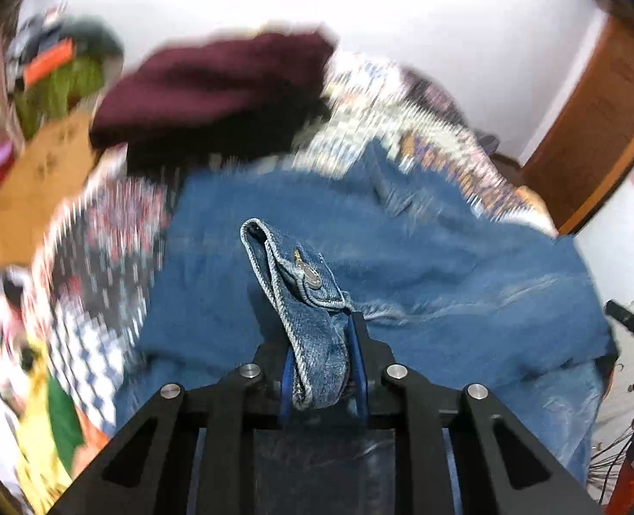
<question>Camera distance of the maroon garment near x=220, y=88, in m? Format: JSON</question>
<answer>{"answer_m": 0.215}</answer>
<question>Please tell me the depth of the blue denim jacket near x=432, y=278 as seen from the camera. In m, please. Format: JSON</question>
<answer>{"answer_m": 0.237}</answer>
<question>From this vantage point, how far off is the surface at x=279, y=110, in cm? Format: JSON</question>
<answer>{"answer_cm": 28.0}</answer>
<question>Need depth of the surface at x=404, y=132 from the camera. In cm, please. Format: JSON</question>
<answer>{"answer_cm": 40.0}</answer>
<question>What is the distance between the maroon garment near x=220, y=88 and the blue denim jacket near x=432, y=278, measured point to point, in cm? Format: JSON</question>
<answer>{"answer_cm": 28.2}</answer>
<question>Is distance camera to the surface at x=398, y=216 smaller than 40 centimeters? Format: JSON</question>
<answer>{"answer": true}</answer>
